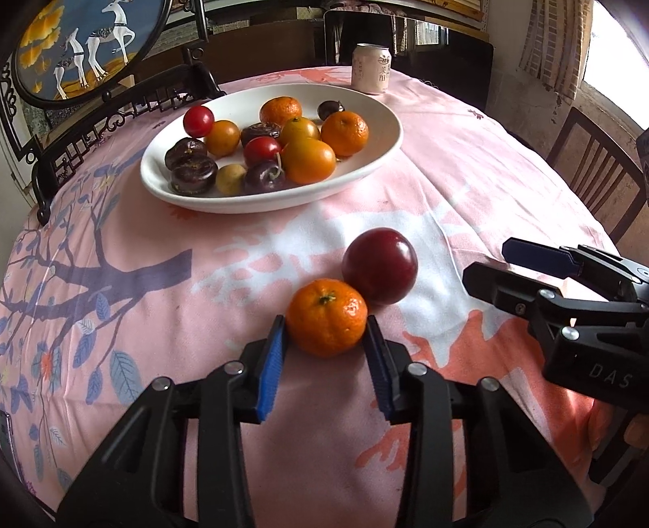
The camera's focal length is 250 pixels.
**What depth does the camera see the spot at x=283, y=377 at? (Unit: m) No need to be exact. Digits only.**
0.11

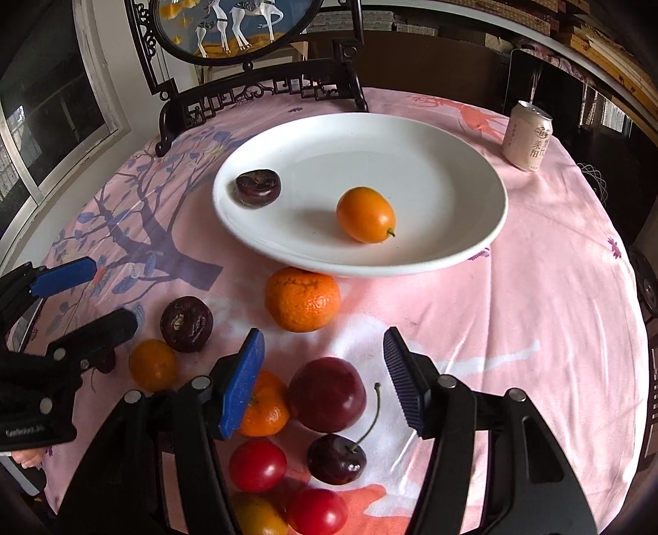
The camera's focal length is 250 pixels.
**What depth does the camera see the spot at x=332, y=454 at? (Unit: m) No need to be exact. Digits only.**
0.09

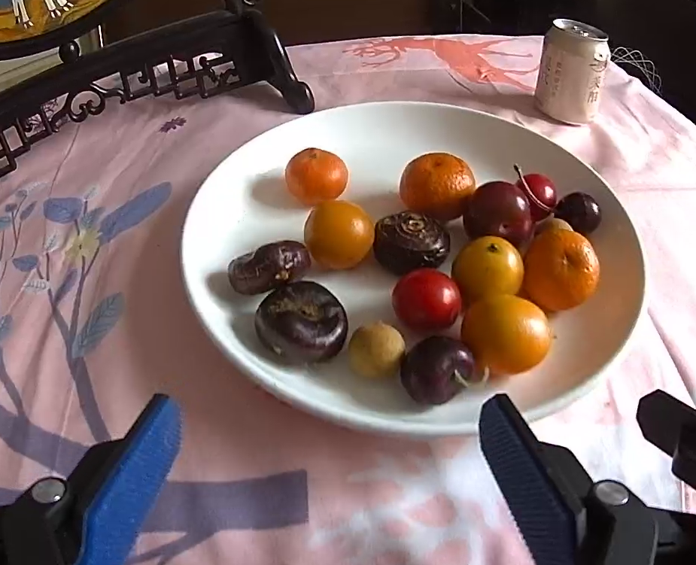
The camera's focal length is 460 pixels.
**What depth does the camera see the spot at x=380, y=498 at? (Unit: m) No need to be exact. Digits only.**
0.17

